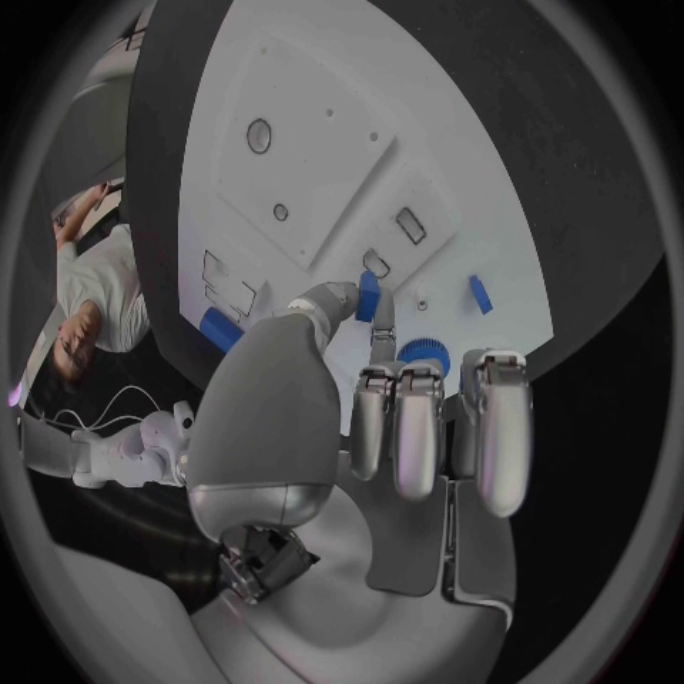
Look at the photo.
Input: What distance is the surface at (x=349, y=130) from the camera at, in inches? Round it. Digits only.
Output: 4
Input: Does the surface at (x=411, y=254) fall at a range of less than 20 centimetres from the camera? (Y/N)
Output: Y.
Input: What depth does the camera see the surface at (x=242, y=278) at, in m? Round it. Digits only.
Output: 0.17
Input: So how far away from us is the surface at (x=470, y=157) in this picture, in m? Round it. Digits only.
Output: 0.09
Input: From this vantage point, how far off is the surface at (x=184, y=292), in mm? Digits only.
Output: 233
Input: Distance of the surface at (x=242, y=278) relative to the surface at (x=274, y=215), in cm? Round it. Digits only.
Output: 6
